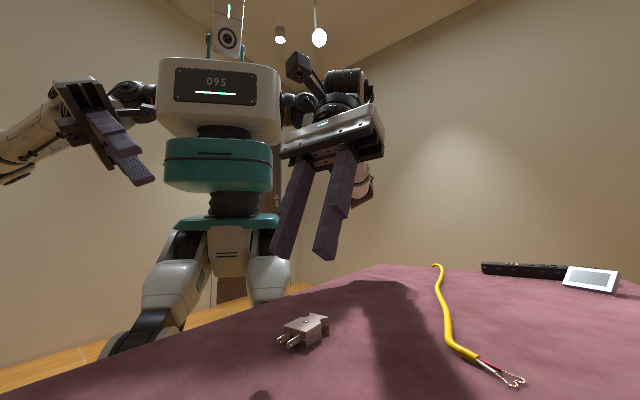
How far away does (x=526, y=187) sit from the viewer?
1676 millimetres

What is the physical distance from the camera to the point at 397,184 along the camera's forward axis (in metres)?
2.244

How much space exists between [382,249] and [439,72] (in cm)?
177.0

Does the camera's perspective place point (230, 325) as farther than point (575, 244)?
No

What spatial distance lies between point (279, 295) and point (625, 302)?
1.998 ft

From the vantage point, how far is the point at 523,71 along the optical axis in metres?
1.752

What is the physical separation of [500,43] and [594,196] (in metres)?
1.358

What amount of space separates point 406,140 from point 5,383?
2915mm

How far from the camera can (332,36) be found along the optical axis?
90.95 inches

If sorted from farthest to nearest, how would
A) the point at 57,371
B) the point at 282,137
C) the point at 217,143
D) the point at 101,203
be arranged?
the point at 282,137, the point at 101,203, the point at 57,371, the point at 217,143

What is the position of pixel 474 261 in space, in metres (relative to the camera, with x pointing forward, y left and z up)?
(1.817, -1.245, -0.495)

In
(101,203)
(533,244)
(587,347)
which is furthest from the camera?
(533,244)

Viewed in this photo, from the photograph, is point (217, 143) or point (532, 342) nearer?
point (532, 342)

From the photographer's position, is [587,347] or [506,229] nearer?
[587,347]

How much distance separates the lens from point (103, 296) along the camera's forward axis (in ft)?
4.655

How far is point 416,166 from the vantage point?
7.066 feet

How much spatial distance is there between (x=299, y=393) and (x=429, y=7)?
9.296 feet

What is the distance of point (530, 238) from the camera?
163.6 cm

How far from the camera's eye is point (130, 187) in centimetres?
158.5

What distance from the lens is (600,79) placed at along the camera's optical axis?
4.956 ft

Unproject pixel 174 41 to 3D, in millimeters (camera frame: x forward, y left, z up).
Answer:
(1930, 1245, 1356)

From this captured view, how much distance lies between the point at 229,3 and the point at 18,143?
0.541 metres

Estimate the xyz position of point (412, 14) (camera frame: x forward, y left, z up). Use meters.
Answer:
(2.096, -0.860, 1.724)
